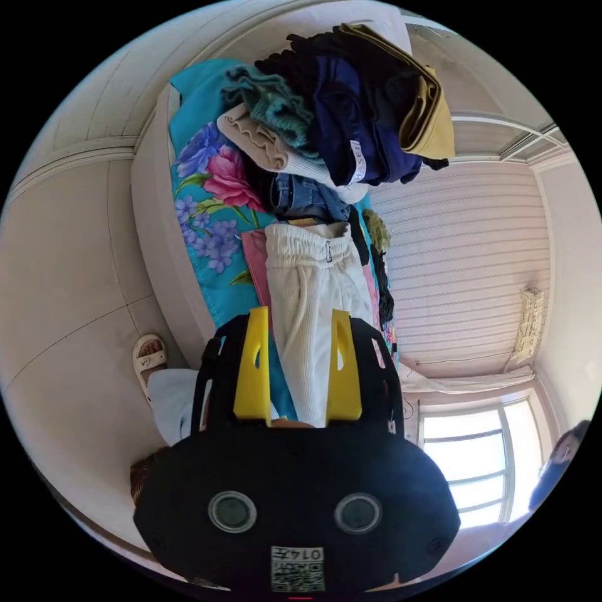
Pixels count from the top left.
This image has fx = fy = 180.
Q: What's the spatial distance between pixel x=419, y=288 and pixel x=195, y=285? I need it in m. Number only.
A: 2.28
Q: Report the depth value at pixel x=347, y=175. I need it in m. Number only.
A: 0.16
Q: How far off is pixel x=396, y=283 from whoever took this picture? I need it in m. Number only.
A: 2.01
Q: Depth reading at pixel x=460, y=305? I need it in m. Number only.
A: 1.66
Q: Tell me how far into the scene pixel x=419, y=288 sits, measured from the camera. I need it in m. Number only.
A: 1.88
